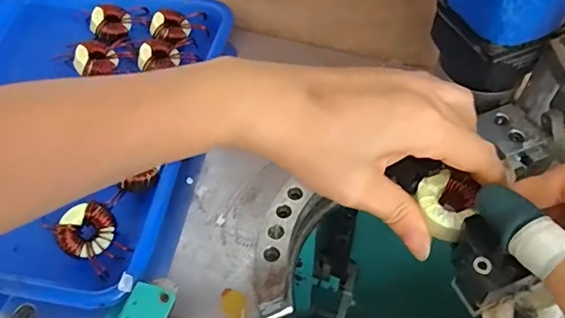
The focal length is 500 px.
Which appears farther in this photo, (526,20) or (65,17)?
(65,17)

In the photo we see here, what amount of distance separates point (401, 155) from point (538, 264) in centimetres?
8.0

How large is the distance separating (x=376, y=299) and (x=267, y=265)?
2.807 ft

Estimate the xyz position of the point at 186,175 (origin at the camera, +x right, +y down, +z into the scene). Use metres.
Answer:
(-0.082, 0.014, 0.430)

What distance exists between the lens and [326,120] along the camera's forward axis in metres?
0.245

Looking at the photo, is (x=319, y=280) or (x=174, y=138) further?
(x=319, y=280)

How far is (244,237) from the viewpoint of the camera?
1.318ft

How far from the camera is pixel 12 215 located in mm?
280

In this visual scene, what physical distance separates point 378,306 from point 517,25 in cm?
94.2

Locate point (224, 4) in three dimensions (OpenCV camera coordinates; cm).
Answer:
(-6.2, -16.6, 54.0)

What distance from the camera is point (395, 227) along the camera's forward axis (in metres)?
0.278

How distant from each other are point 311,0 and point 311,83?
294mm

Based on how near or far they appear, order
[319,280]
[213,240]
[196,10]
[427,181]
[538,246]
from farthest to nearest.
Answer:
[319,280], [196,10], [213,240], [427,181], [538,246]

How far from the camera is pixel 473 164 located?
263 millimetres

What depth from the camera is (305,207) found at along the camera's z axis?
385mm

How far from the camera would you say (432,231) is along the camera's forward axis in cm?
27.3

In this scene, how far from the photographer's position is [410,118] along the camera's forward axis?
0.243m

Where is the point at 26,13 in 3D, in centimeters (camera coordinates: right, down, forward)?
(-27.8, -15.7, 54.6)

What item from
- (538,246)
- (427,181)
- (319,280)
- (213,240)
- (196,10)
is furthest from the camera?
(319,280)

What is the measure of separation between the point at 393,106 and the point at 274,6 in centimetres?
32.2

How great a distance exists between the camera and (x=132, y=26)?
20.95 inches

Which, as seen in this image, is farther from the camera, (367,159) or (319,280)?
(319,280)

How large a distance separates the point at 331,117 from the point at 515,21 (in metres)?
0.133
